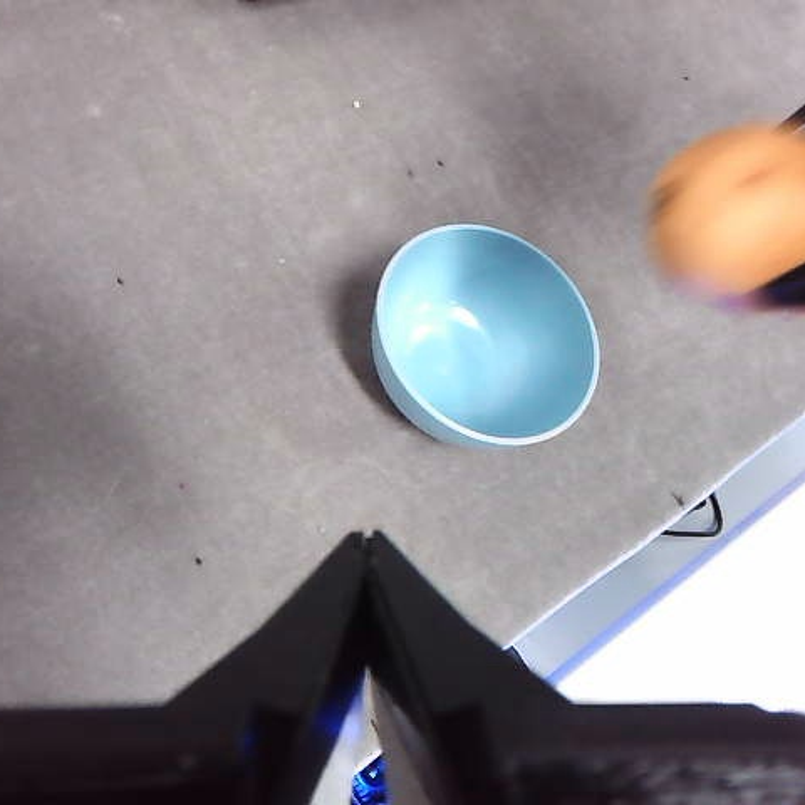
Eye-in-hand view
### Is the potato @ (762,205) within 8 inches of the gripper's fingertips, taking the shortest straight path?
Yes.

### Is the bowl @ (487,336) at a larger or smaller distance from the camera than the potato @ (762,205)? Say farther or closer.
Farther.

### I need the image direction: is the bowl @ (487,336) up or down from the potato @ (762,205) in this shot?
Down.

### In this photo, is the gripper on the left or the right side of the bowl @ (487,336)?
Left.

